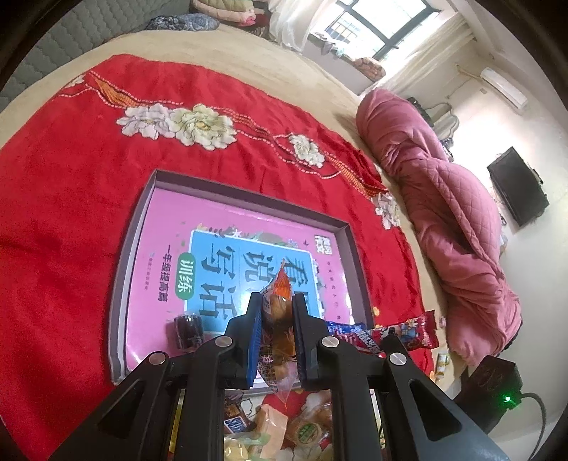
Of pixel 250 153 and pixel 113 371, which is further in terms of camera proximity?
pixel 250 153

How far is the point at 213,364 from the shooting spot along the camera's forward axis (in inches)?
2.55

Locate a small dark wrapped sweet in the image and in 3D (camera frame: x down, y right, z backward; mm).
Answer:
[188, 328], at (71, -76, -161)

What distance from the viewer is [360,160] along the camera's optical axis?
0.51 m

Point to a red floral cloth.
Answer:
[71,213]

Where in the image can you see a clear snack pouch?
[275,312]

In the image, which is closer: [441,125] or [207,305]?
[207,305]

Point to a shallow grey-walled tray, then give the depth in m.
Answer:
[350, 248], 0.333 m

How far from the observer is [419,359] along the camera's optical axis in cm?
33.0

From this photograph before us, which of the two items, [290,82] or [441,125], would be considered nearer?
[290,82]

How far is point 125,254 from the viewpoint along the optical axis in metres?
0.16

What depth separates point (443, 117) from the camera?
7.593ft

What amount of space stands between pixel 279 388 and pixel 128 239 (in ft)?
0.57

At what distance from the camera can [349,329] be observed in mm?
245

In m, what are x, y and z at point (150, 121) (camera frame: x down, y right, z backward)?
(-0.190, -0.202, -0.260)

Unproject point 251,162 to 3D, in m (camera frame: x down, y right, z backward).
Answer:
(-0.126, -0.044, -0.327)

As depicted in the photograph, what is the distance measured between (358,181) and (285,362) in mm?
479

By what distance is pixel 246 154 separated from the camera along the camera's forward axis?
12.91 inches

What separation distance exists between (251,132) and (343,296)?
0.32m

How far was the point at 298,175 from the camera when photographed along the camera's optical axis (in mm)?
377

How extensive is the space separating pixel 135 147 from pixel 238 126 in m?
0.19
